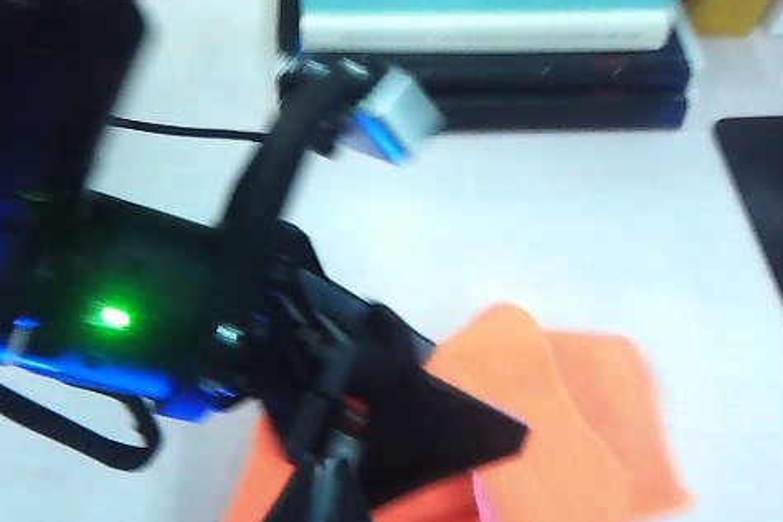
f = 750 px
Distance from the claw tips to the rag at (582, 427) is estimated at 0.333 m.
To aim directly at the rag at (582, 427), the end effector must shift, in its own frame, down.
